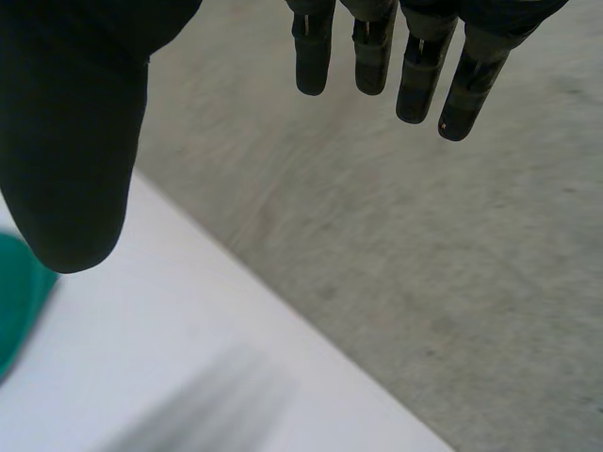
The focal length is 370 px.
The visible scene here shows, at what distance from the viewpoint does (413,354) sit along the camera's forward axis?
646 millimetres

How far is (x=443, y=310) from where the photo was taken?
626 millimetres

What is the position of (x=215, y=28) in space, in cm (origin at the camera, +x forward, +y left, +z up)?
(73.1, 16.4, 38.5)

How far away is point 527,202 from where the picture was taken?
57.7cm

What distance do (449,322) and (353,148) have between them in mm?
341

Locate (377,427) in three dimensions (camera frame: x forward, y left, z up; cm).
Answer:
(55.9, -12.0, -31.0)

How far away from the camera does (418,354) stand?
0.643 meters

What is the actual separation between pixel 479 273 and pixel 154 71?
74.6cm

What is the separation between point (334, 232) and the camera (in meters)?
0.680

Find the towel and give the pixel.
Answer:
[18,292]

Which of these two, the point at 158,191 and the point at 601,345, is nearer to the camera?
the point at 601,345

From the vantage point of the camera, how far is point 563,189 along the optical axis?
56.0cm

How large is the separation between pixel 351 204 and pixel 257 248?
0.669 feet

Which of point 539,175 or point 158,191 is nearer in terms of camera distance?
point 539,175

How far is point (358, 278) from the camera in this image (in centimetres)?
67.0

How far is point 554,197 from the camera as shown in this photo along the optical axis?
0.564 metres

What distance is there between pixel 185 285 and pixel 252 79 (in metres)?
0.410

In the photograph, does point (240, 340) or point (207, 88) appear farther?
point (207, 88)
